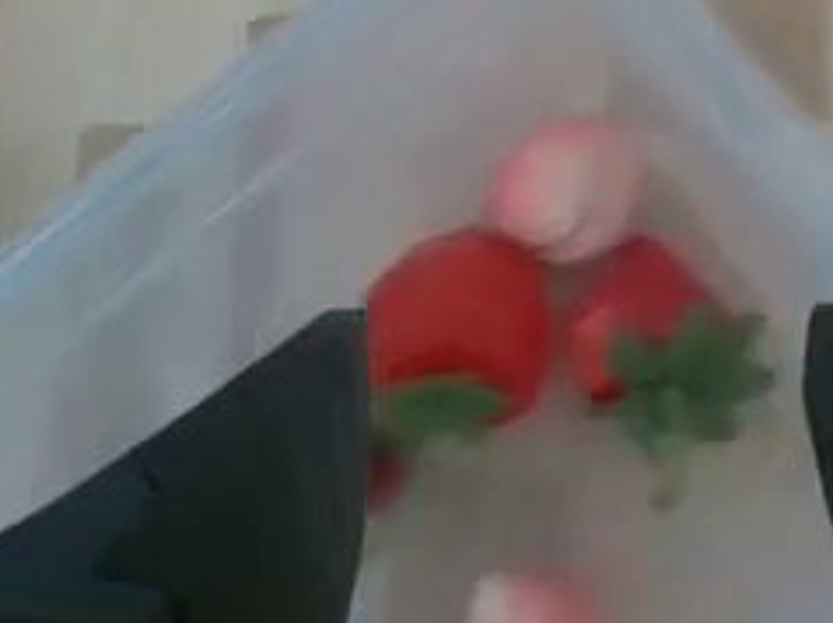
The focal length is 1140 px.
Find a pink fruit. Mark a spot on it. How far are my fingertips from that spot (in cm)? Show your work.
Where the fingertips would meet: at (592, 345), depth ≈ 10.9 cm
Pink fruit: at (568, 176), depth ≈ 22.3 cm
Forward = object depth - fingertip depth = 22.3 - 10.9 = 11.4 cm
Right of the fingertips ≈ 0.6 cm
Down from the fingertips ≈ -1.4 cm
Distance = √(forward² + right² + down²) = √(11.4² + 0.6² + (-1.4)²) = 11.5 cm
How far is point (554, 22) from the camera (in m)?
0.175
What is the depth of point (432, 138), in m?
0.253
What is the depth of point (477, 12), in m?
0.171
